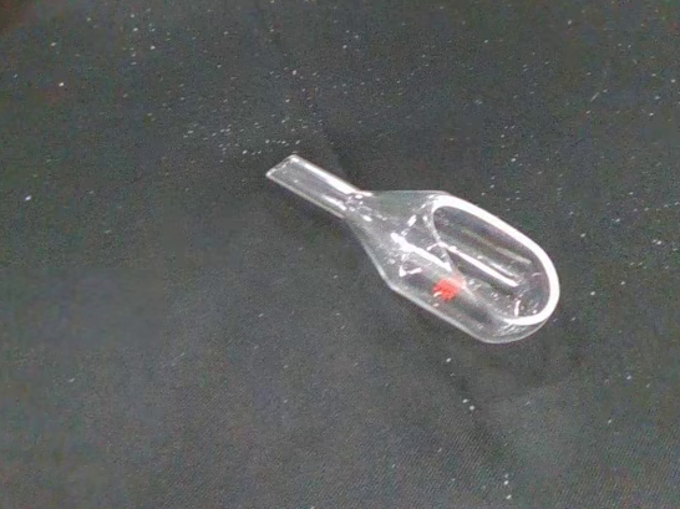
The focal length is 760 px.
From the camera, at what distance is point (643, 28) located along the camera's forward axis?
368 mm

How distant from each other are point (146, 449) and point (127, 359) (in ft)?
0.101

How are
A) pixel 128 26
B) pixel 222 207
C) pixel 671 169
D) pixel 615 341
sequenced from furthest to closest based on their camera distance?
pixel 128 26
pixel 671 169
pixel 222 207
pixel 615 341

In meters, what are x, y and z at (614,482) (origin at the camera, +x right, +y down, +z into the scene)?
(0.075, 0.063, 0.213)

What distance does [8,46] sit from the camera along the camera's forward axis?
32.5cm

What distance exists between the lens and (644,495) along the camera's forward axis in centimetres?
21.1

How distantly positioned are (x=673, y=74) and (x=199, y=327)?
24.3cm

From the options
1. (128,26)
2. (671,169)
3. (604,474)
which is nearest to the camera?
(604,474)

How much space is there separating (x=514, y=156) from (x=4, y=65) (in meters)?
0.213

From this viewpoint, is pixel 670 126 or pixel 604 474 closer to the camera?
pixel 604 474

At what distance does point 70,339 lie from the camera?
23.1 centimetres

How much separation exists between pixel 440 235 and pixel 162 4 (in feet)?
0.648

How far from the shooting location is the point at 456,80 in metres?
0.331

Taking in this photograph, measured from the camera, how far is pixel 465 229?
23.6 centimetres

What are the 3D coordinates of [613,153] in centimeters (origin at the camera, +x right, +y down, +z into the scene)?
(10.8, -4.0, 30.5)

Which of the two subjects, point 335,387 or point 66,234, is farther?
point 66,234

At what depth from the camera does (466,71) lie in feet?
1.101

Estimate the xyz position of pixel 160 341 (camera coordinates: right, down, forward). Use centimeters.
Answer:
(-5.5, 2.7, 23.3)

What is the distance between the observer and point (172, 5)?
0.355 m

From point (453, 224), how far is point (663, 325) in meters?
0.078

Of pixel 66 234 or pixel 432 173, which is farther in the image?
pixel 432 173

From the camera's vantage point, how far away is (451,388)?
229 mm

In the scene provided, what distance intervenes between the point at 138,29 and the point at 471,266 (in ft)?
0.648
